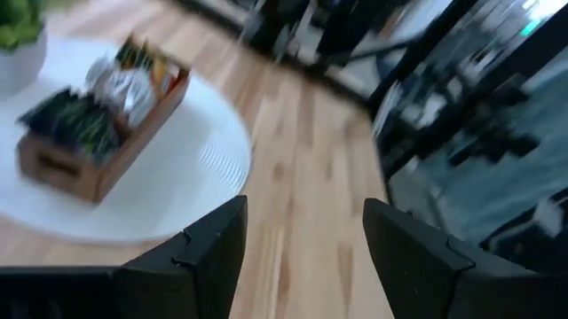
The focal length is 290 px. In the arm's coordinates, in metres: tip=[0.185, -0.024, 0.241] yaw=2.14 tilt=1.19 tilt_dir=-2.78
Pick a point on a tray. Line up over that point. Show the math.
Tray: at (89, 151)
Going straight down, the gripper lands: below the image
Error right in the image ≈ -0.141 m
Error up in the image ≈ 0.152 m
Image right, in the arm's axes = (cos(yaw), sin(yaw)) = (cos(2.14), sin(2.14)) = (-0.539, 0.842)
Image up, in the arm's axes = (-sin(yaw), cos(yaw)) = (-0.842, -0.539)
Move = error right · image right + error up · image up = -0.141 · (-0.539, 0.842) + 0.152 · (-0.842, -0.539) = (-0.052, -0.201) m
Target = tip + move = (0.185, -0.024) + (-0.052, -0.201) = (0.133, -0.225) m
Distance to move = √((-0.052)² + (-0.201)²) = 0.208 m
Already lined up (within 0.02 m)? 0.208 ≥ 0.02, so no
